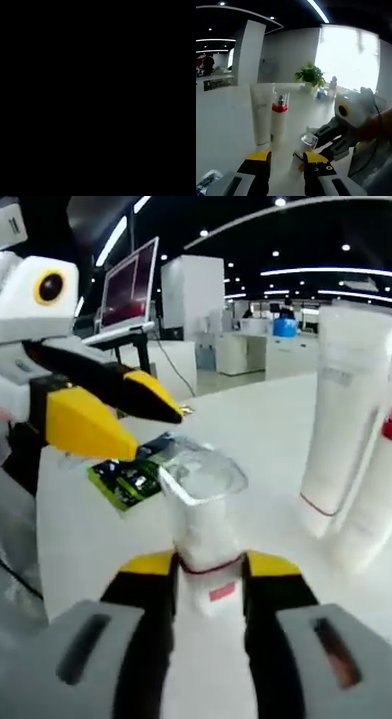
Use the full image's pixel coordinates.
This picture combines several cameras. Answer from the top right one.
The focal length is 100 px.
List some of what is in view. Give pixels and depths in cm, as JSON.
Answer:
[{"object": "tube", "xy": [261, 113], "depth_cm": 19.6}]

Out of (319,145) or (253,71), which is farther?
(253,71)

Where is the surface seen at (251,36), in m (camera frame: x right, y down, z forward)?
(-1.152, -1.799, 2.107)

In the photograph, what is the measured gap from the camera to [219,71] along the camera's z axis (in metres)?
2.914

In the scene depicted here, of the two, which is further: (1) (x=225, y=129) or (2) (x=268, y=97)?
(1) (x=225, y=129)

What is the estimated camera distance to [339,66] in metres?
2.051

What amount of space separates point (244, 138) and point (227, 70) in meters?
4.197

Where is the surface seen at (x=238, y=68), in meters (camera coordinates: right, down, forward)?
(-1.488, -0.863, 2.197)

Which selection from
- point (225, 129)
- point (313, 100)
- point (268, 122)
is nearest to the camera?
point (268, 122)

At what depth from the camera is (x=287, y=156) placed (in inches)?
9.11

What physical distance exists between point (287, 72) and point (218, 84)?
2584mm

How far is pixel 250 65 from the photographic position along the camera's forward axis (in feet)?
8.040

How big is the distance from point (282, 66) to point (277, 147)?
2.774 meters

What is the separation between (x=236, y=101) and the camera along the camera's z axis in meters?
0.533

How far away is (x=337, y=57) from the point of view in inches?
79.43

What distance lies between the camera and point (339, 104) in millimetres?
169

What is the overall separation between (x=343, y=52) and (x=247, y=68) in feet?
8.384

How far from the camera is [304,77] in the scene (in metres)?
1.132
